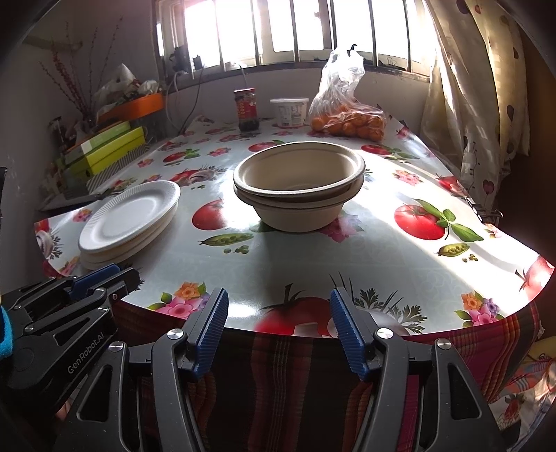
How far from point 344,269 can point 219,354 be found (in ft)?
0.401

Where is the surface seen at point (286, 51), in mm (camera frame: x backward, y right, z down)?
(-586, 32, -697)

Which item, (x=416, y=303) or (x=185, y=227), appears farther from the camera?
(x=185, y=227)

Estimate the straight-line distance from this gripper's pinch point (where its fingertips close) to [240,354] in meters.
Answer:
0.054

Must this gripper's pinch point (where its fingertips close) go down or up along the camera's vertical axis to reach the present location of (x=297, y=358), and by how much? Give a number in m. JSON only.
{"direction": "down", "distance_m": 0.045}

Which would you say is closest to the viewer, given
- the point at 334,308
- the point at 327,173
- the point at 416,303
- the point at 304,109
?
the point at 334,308

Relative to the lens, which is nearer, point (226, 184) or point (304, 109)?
point (226, 184)

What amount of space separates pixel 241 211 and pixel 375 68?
2.420 feet

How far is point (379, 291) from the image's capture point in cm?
15.3

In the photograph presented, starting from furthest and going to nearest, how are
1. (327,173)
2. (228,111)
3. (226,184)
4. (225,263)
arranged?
1. (228,111)
2. (226,184)
3. (327,173)
4. (225,263)

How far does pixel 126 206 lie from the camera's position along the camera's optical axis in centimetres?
28.3

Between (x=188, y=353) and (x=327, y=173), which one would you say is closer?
(x=188, y=353)

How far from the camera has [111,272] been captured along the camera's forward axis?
144 millimetres

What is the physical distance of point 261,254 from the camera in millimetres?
200

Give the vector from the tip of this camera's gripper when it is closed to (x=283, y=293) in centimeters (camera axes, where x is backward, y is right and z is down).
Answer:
(-3.4, 0.3, 0.9)

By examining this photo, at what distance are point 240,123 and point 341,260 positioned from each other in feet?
1.889

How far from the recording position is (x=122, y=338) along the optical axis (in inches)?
5.87

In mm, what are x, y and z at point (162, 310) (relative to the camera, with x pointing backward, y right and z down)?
(-148, -94, 60)

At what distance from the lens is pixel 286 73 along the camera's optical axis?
0.601 meters

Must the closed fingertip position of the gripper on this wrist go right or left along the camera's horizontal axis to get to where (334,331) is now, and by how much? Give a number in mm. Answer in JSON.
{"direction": "right", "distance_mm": 36}

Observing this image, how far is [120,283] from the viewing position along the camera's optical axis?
0.126 metres

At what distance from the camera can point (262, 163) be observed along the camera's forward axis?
24.5cm

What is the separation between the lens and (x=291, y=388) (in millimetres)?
120

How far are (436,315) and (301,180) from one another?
0.209 meters

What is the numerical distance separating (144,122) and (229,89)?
362 millimetres

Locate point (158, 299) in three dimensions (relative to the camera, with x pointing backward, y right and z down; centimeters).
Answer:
(-16.3, -10.5, 5.6)

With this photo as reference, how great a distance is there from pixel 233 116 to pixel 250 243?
0.733m
